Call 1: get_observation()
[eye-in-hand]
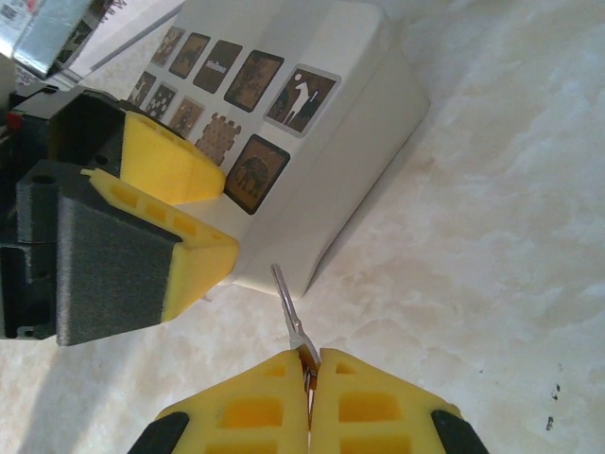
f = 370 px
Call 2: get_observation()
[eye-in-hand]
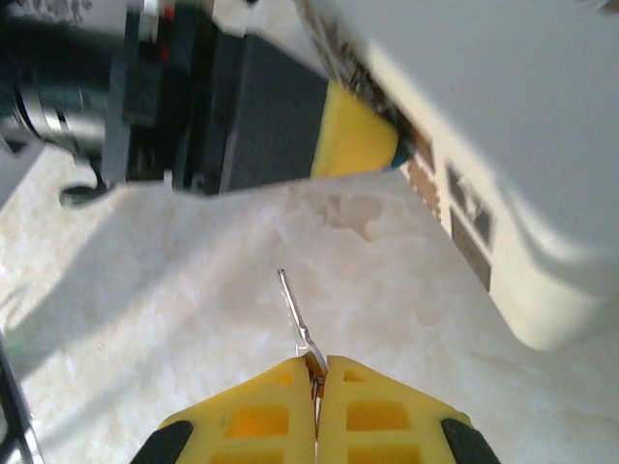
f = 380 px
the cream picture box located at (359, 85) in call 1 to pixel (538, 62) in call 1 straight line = 11.6 cm.
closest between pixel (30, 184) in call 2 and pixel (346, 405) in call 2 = Pixel (346, 405) in call 2.
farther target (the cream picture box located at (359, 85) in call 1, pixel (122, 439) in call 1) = Pixel (122, 439) in call 1.
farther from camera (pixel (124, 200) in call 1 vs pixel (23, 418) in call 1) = Pixel (23, 418) in call 1.
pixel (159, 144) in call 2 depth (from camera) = 13.8 cm.
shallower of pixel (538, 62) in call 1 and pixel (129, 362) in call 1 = Pixel (538, 62) in call 1.
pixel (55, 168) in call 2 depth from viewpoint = 49.7 cm.
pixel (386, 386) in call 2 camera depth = 7.5 cm.
